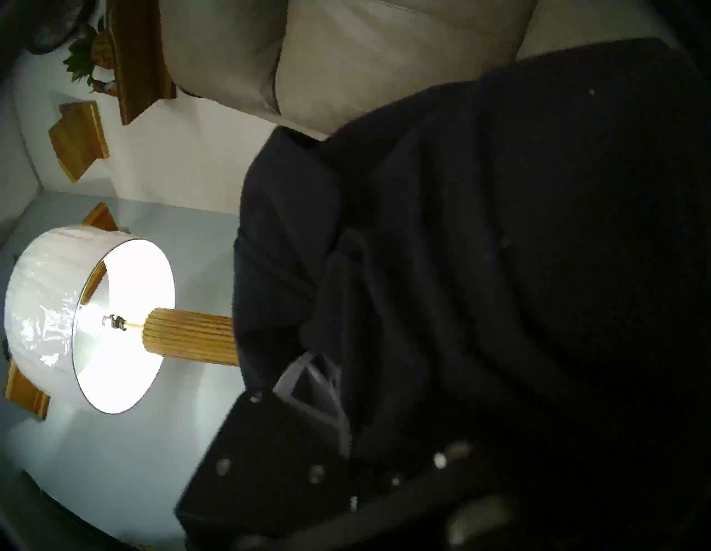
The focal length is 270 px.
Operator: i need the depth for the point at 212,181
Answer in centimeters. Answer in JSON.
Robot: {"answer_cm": 125.4}
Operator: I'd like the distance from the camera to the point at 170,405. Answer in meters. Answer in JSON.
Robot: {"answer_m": 0.828}
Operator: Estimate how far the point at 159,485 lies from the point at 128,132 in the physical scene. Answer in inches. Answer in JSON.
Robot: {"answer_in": 55.4}
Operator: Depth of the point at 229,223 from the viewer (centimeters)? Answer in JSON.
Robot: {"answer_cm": 137.9}
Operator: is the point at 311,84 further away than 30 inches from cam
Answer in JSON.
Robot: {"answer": false}
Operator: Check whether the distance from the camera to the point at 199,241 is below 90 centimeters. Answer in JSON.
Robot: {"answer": false}
